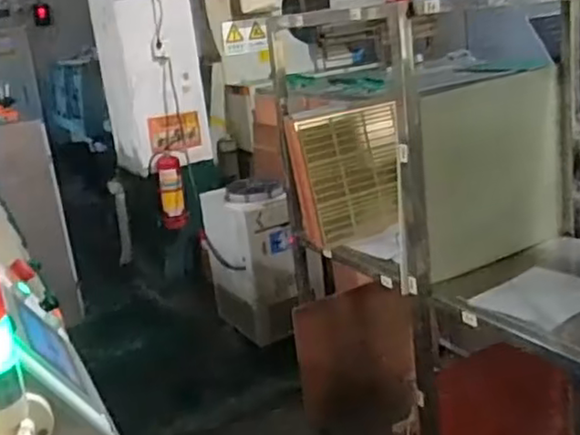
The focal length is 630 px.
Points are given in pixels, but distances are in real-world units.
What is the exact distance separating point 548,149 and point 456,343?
113.1 centimetres

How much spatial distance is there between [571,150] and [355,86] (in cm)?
124.8

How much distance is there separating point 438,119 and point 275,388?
1.28 meters

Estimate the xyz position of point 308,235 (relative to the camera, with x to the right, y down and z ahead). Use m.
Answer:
(0.062, 0.059, 2.099)

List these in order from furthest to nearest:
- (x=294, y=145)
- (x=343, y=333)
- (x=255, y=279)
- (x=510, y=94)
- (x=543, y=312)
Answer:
(x=255, y=279), (x=343, y=333), (x=294, y=145), (x=510, y=94), (x=543, y=312)

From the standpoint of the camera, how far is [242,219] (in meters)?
2.84

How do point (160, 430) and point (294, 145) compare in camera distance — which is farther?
point (160, 430)

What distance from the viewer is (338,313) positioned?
7.829 feet

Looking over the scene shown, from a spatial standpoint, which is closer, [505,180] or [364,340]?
[505,180]

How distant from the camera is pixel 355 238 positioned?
2137 mm

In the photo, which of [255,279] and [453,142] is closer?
[453,142]

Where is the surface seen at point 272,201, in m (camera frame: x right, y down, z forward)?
(-0.084, -0.075, 2.972)

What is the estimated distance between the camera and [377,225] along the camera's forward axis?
6.948 ft

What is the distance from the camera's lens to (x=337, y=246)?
6.616 feet

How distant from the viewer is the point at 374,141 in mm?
2117

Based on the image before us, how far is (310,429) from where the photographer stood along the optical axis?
8.156 feet

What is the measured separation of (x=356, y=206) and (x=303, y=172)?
0.739 feet

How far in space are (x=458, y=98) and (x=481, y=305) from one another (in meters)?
0.63

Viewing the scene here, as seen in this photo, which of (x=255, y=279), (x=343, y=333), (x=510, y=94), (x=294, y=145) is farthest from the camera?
(x=255, y=279)

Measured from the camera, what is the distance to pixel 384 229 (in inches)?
82.78

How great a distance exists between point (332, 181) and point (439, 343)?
1091 millimetres

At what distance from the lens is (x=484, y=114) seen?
5.925 feet

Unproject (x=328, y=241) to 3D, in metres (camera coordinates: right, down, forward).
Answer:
(0.124, 0.074, 2.033)
